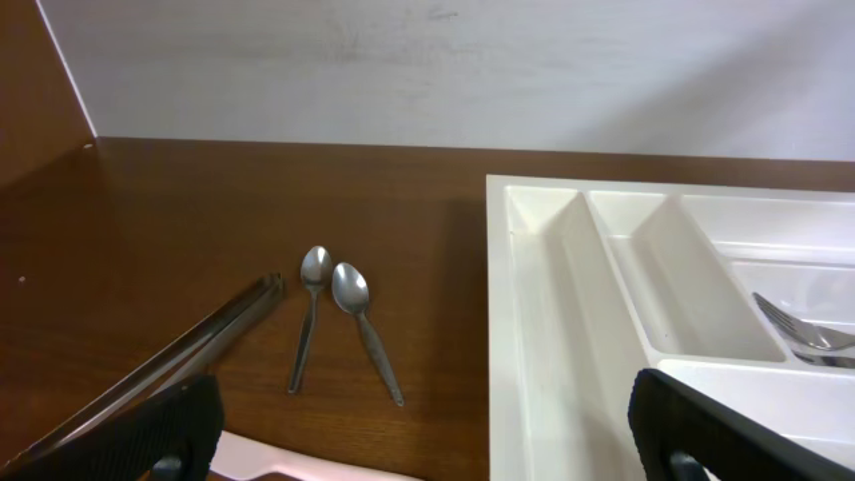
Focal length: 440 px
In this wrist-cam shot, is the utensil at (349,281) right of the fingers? No.
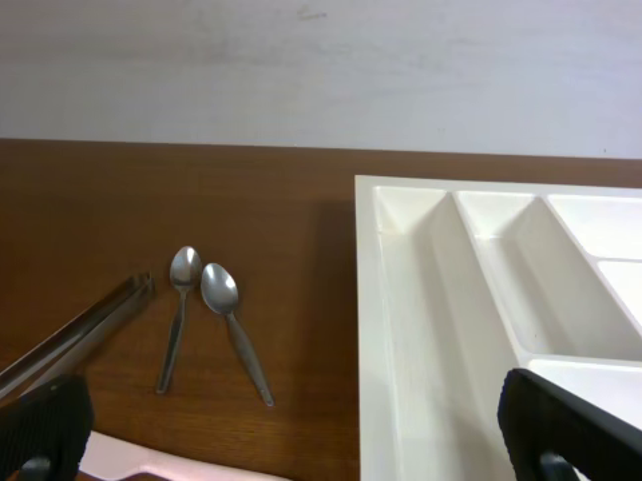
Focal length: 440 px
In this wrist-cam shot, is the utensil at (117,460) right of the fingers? No.
